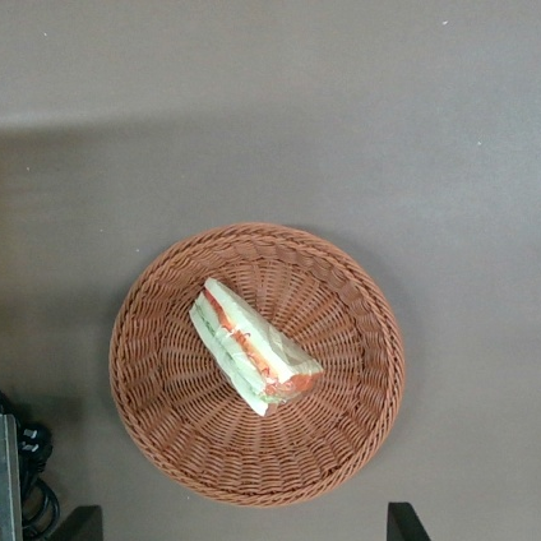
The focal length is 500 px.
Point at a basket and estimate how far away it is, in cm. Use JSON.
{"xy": [171, 421], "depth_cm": 53.1}
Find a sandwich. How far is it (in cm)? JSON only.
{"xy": [250, 345], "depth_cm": 43.3}
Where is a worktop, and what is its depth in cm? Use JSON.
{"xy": [313, 115], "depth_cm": 49.6}
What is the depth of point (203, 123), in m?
0.496
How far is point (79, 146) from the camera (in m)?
0.499
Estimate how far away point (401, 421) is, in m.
0.556
